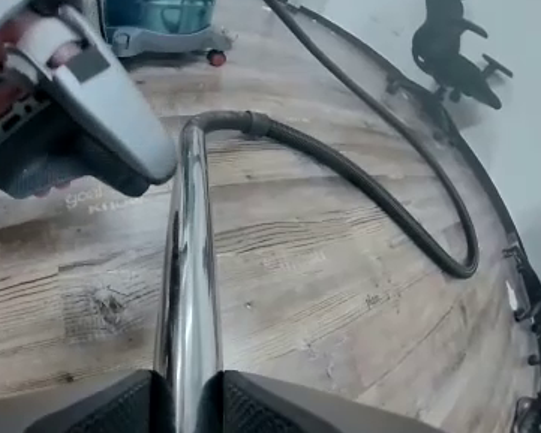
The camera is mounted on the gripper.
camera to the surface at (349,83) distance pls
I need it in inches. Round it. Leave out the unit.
39
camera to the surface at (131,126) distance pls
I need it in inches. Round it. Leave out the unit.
5
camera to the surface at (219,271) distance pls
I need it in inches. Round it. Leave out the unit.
11
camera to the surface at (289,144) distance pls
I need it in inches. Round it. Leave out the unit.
21
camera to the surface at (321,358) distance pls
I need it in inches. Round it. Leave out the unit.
12
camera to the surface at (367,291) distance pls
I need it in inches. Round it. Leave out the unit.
16
